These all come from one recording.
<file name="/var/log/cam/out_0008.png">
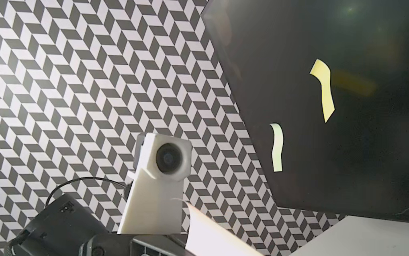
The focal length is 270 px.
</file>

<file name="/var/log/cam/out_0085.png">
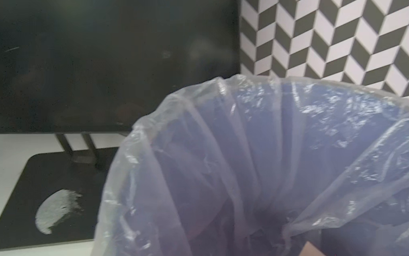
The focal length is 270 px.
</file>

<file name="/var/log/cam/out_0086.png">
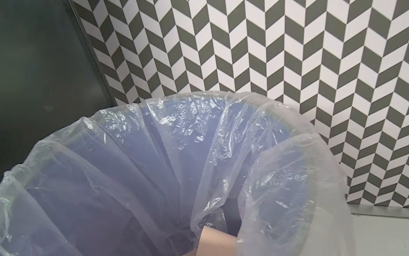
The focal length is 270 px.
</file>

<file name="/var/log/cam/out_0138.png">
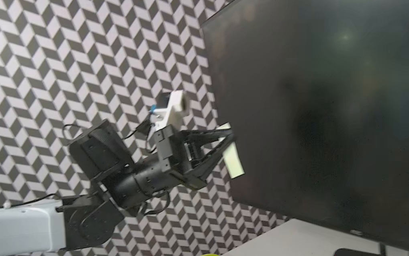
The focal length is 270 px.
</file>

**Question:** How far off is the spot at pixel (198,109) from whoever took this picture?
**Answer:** 66.6 centimeters.

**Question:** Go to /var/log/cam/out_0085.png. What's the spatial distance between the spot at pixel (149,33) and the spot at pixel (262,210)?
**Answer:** 20.7 centimeters.

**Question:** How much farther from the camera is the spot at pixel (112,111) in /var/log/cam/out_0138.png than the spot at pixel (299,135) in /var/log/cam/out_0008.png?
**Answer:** 24.7 centimeters.

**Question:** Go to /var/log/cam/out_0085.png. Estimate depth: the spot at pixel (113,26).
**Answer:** 26.4 centimeters.

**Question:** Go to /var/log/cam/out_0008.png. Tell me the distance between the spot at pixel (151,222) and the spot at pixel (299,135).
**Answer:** 24.9 centimeters.

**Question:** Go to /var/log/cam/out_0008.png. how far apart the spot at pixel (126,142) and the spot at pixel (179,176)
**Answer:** 40.7 centimeters.

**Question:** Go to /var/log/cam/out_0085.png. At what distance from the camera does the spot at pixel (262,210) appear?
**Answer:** 30.3 centimeters.

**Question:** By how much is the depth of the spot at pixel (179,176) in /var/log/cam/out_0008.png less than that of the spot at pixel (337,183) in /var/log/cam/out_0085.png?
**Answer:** 3.7 centimeters.

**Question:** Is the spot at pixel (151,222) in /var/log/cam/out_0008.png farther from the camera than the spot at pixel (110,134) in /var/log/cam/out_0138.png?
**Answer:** No.

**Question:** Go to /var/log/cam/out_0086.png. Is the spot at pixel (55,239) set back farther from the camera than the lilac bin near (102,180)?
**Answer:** No.

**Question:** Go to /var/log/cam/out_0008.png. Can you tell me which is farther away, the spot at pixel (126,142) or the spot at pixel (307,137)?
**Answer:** The spot at pixel (126,142).

